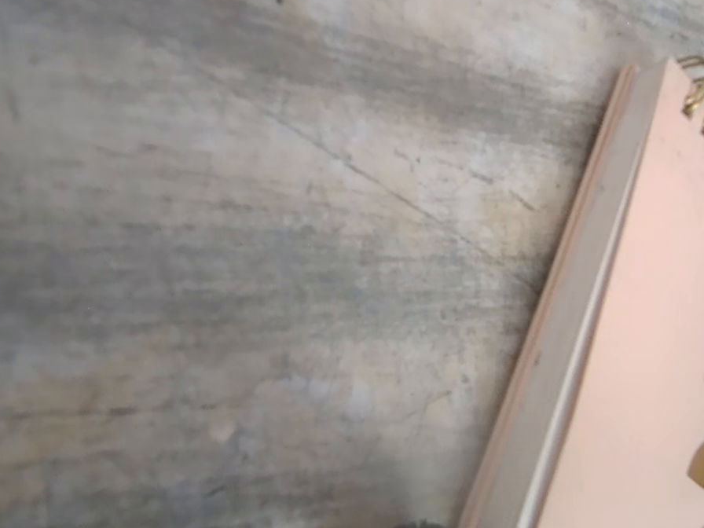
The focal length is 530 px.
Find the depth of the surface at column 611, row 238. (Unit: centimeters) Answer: 10.2 cm
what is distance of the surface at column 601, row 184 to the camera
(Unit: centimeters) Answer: 10.8 cm
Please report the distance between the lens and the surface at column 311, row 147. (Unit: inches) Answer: 3.5 in
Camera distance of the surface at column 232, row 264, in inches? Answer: 3.3 in
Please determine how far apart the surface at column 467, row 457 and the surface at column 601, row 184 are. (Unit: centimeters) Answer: 6.1 cm
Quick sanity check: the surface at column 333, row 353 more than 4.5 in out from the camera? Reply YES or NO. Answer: NO
